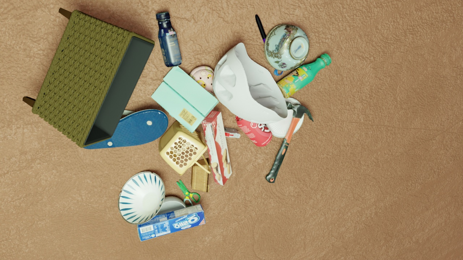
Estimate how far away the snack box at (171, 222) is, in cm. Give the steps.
Edge pixels: (137, 231), (204, 213)
Real size ≈ 23.6 cm
Size in the image = √((204 - 137)² + (231 - 213)²) = 69 px
Focal length ≈ 330 px
Depth = focal length × real size / size in the image = 330 × 23.6 / 69 = 112.9 cm
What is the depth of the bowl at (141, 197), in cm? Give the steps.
Edge pixels: (141, 171), (141, 223)
Real size ≈ 17.5 cm
Size in the image = 223 - 171 = 52 px
Depth = focal length × real size / size in the image = 330 × 17.5 / 52 = 111.1 cm
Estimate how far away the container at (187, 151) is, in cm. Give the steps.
Edge pixels: (179, 123), (179, 174)
Real size ≈ 16.7 cm
Size in the image = 174 - 123 = 51 px
Depth = focal length × real size / size in the image = 330 × 16.7 / 51 = 108.1 cm
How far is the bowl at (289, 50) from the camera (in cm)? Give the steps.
Edge pixels: (286, 24), (286, 70)
Real size ≈ 15.6 cm
Size in the image = 70 - 24 = 46 px
Depth = focal length × real size / size in the image = 330 × 15.6 / 46 = 111.9 cm
